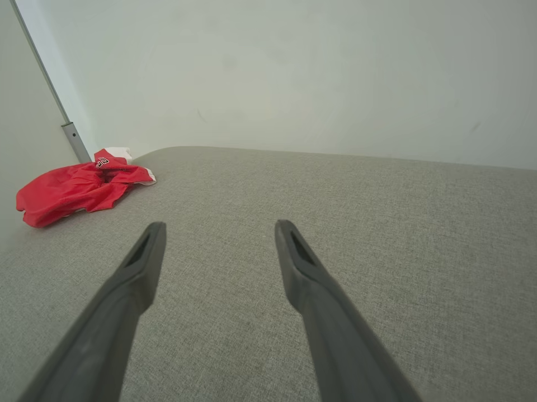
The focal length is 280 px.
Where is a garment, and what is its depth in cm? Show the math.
Pixel: (76, 190)
Endpoints: (24, 212), (139, 166)
Span in the image = sqrt((139 - 24)^2 + (212 - 166)^2) = 124 px
Actual span: about 16.7 cm
Distance = focal length * actual span / span in the image = 280 * 16.7 / 124 = 37.7 cm
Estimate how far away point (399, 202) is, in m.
0.263
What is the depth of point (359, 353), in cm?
6.1
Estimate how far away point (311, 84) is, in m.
0.525
